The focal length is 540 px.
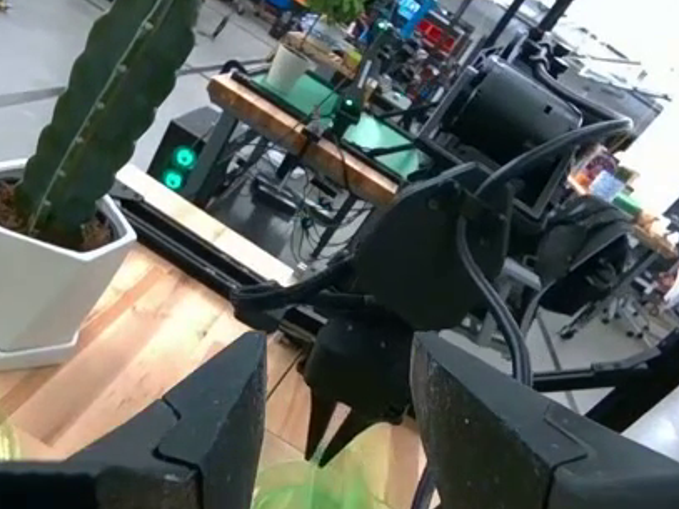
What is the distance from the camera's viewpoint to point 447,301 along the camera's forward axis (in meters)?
0.265

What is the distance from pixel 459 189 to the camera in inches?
9.83

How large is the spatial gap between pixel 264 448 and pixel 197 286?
0.834ft

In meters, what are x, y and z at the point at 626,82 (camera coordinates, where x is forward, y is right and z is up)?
(4.605, 2.335, 1.405)

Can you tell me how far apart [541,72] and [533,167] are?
0.145m

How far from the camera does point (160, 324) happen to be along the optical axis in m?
0.612

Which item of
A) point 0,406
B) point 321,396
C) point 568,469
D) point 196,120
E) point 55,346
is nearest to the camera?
point 568,469

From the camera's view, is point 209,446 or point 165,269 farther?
point 165,269

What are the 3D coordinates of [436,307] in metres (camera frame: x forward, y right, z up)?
(0.266, 0.046, -0.026)

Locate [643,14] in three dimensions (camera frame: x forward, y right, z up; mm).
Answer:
(4396, 2352, 1870)

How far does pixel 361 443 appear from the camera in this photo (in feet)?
2.112

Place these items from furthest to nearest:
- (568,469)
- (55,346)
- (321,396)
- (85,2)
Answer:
(85,2), (55,346), (321,396), (568,469)

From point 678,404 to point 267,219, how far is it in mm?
3188

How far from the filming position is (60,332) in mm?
466

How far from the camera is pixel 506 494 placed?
6.9cm

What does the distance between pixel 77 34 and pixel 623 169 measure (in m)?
4.366

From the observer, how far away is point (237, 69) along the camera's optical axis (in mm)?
1811

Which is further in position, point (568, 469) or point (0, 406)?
point (0, 406)

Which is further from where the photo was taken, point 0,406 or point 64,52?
point 64,52

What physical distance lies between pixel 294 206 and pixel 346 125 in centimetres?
120.2

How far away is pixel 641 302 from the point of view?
505.7cm

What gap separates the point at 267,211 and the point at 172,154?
74.5 centimetres

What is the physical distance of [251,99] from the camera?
1656mm
